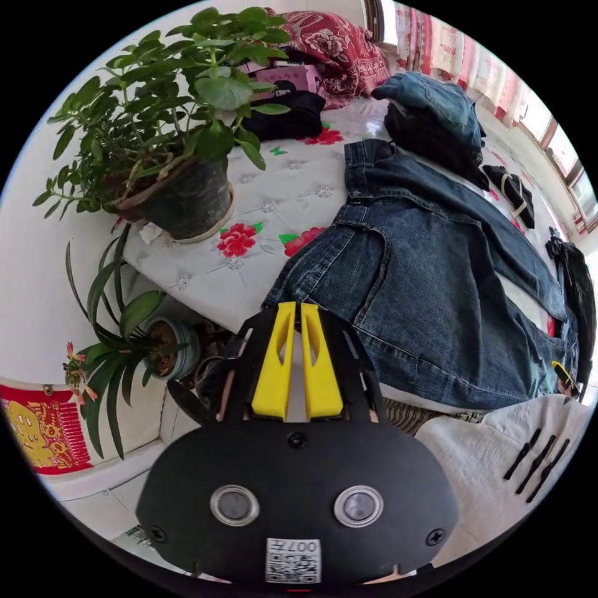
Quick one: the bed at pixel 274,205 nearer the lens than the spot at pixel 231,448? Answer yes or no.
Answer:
No.
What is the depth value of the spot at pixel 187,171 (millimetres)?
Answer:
Maybe 164 millimetres.
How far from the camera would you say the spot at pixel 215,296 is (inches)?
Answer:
Depth: 12.0 inches.
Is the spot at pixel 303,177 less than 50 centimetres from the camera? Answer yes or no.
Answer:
Yes.
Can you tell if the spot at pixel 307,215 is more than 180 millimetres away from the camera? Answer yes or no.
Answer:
Yes.
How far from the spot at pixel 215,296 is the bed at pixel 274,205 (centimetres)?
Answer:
The distance is about 22.3 centimetres.
